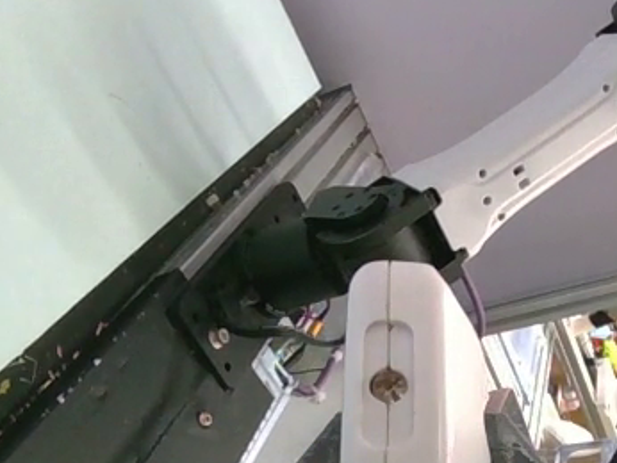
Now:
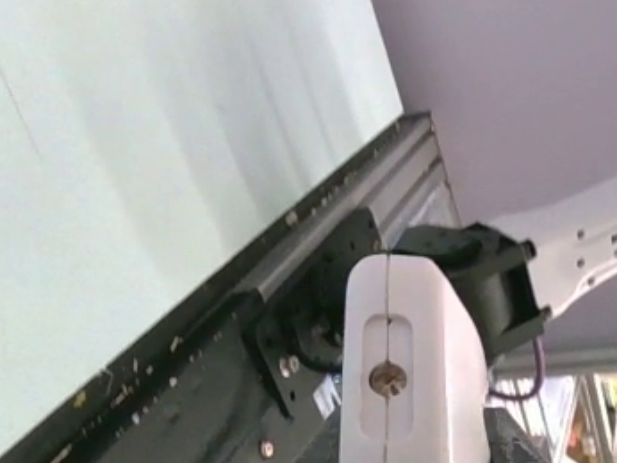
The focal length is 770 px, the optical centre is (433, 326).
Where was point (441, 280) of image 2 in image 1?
moved
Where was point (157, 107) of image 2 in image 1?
[48, 102]
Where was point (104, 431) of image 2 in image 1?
[30, 414]
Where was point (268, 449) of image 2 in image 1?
[207, 419]
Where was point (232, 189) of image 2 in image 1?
[139, 174]
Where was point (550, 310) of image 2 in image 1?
[465, 252]
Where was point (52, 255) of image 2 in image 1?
out of view
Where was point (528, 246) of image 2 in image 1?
[432, 193]
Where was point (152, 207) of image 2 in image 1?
[55, 198]
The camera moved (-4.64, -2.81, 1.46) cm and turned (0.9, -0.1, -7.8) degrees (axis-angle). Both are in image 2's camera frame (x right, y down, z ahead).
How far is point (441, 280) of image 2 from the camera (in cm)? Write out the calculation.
In image 1: it moved, so can't triangulate
Depth: about 10.9 cm
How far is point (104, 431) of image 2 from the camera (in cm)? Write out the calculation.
In image 1: (30, 414)
Lens distortion: small
Corrected for the turn = (30, 414) rotated by (-0.9, 0.1, 7.8) degrees = (22, 371)
Parallax in x = 22 - 104 = -82 px
Pixels from centre = 22 - 433 = -411 px
Depth = (focal length * move right - pixels from centre * move ahead) / parallax = (770 * (-4.64) - (-411) * 1.46) / (-82) = (-3572.8 - (-600.06)) / (-82) = -2972.74 / (-82) = 36.3 cm
